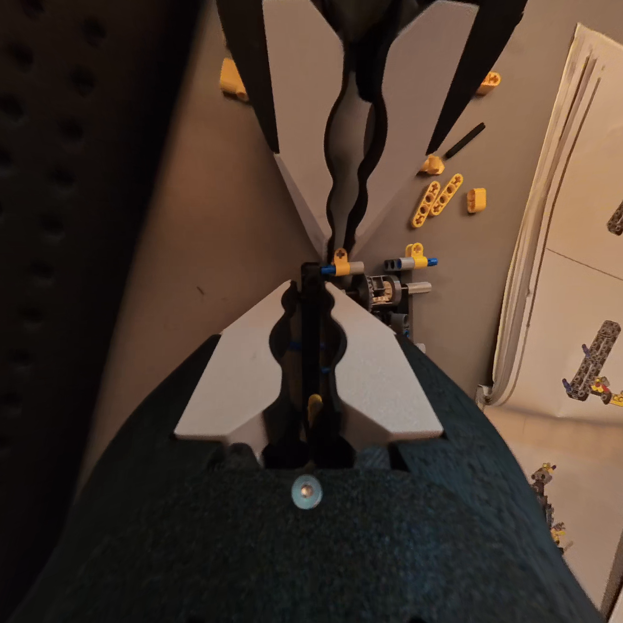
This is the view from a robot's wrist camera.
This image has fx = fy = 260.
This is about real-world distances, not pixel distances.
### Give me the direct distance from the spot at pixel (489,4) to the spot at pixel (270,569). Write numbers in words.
fifteen centimetres

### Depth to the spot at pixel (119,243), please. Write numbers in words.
thirteen centimetres

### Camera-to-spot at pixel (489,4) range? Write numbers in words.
eight centimetres

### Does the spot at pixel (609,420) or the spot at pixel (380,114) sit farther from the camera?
the spot at pixel (609,420)

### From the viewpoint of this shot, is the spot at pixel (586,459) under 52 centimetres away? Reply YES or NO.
YES

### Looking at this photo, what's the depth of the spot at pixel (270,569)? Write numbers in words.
four centimetres

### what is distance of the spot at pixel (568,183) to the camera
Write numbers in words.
nineteen centimetres

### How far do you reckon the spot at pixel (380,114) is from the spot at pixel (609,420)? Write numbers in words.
twenty-eight centimetres

